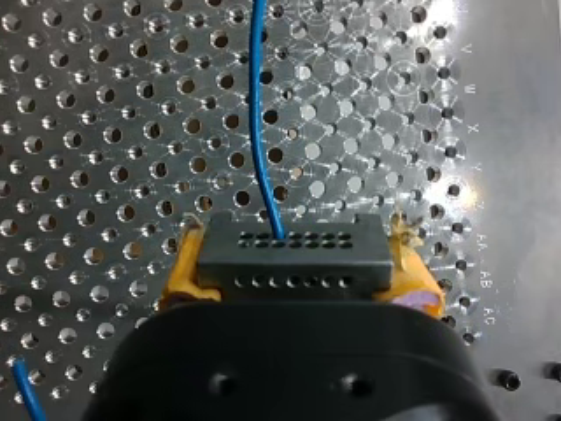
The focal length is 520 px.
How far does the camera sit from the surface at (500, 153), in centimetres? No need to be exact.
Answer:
Approximately 27cm.
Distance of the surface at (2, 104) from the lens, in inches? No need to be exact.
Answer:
Estimated at 11in.
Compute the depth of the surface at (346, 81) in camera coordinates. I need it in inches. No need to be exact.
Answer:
Somewhere near 11in.
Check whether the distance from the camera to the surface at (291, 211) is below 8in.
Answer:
nope
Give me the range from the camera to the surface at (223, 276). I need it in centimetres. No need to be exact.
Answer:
It's roughly 11cm from the lens.
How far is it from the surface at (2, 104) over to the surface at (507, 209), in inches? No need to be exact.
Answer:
It's about 11in.
